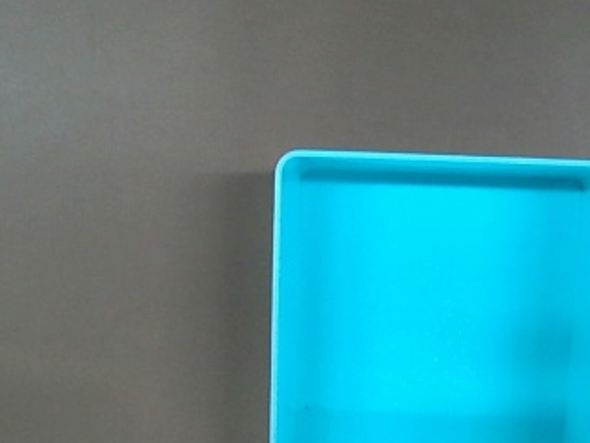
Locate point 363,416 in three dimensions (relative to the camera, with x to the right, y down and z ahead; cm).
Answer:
(5.5, 15.7, 55.7)

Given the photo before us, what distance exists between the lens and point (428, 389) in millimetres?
552

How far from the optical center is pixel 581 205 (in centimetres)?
53.6

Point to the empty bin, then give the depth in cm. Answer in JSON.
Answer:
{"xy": [459, 387], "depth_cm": 55.0}

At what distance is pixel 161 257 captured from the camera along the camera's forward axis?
0.56 metres

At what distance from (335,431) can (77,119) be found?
1.041 ft

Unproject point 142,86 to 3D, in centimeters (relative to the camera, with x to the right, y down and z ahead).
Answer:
(-11.5, -10.2, 55.4)

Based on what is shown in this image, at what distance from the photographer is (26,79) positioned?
0.56 metres

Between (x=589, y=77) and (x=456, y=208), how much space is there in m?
0.14

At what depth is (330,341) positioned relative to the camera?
21.84 inches

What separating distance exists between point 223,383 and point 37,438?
0.521 ft

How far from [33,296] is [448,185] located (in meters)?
0.34

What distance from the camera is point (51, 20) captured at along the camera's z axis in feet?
1.82

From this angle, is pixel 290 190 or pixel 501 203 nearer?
pixel 290 190

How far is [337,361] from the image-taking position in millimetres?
555

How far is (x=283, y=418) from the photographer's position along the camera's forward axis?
49.7 cm

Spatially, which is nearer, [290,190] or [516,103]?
[290,190]
